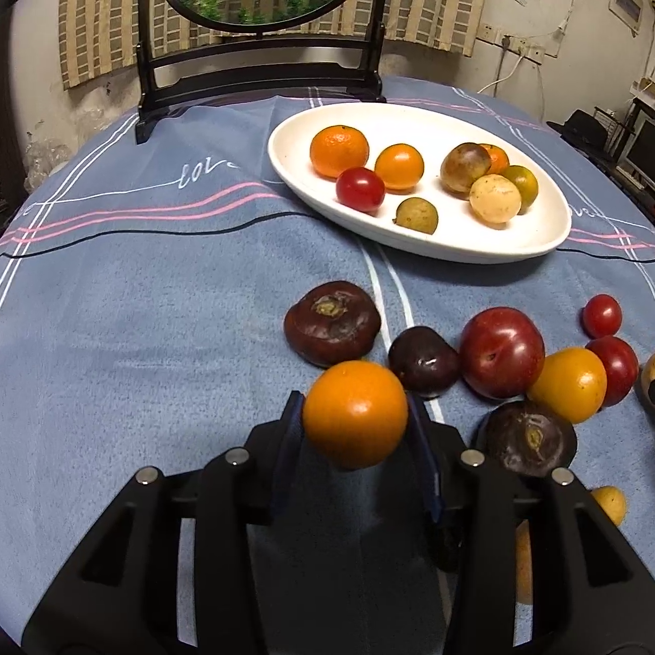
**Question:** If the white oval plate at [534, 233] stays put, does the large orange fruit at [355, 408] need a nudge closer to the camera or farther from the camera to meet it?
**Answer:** farther

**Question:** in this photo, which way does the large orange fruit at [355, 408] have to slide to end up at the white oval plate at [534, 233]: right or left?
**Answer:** right

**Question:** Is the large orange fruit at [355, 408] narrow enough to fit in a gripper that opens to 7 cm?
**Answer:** Yes.

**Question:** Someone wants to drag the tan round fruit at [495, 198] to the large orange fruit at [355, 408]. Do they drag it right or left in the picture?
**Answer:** left

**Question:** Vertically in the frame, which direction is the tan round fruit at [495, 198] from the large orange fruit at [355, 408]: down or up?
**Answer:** up

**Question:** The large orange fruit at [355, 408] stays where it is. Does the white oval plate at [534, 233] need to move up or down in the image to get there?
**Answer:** down

